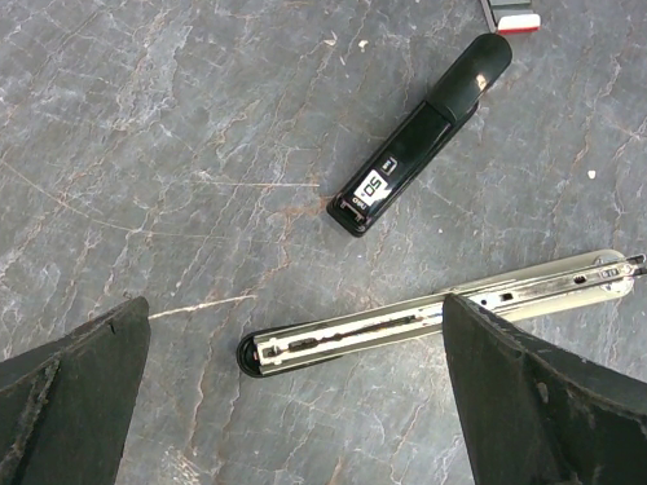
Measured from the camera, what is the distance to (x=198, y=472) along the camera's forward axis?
29.9cm

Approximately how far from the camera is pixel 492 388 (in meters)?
0.113

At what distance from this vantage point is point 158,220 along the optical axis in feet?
1.085

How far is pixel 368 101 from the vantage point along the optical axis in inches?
14.95

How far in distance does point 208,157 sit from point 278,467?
207mm

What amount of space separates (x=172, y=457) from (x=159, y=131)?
212mm

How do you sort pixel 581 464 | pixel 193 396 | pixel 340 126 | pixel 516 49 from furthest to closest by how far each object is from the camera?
1. pixel 516 49
2. pixel 340 126
3. pixel 193 396
4. pixel 581 464

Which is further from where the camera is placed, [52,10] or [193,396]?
[52,10]

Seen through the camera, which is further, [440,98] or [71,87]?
[71,87]

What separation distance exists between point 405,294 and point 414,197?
0.232ft

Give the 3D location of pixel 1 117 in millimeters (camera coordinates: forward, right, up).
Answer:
(329, -215, 84)

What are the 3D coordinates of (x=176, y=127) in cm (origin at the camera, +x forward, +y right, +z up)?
(34.8, -10.2, 8.0)

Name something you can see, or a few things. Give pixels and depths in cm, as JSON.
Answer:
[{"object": "long silver metal rail", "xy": [372, 326], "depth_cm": 31.0}, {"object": "stapler", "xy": [417, 141], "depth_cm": 32.3}]

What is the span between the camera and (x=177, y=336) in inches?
12.41

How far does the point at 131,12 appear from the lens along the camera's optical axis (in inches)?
14.31

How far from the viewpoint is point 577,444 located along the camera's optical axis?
0.079 meters

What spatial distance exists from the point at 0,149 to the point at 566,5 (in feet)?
1.492

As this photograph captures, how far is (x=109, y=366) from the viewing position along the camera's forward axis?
0.382 ft
